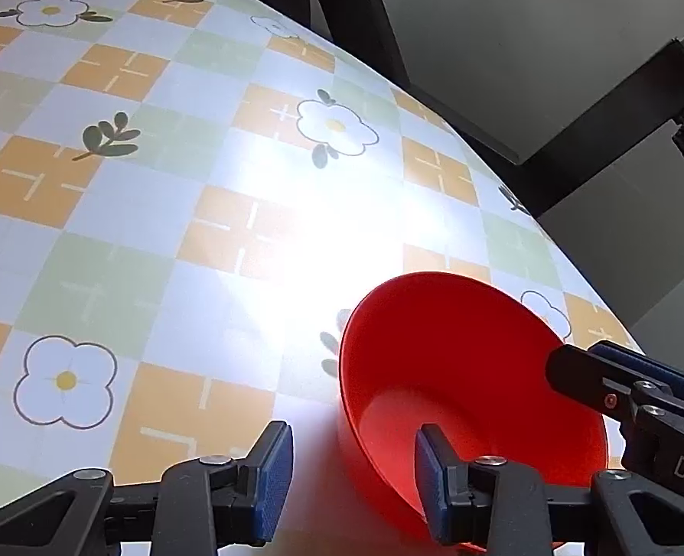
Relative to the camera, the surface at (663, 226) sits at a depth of 82.7 cm.
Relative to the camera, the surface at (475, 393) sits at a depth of 23.1 cm.
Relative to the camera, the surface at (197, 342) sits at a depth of 23.0 cm.
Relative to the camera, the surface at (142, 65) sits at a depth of 34.1 cm.
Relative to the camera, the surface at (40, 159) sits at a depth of 26.1 cm.
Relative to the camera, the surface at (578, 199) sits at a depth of 89.5 cm.
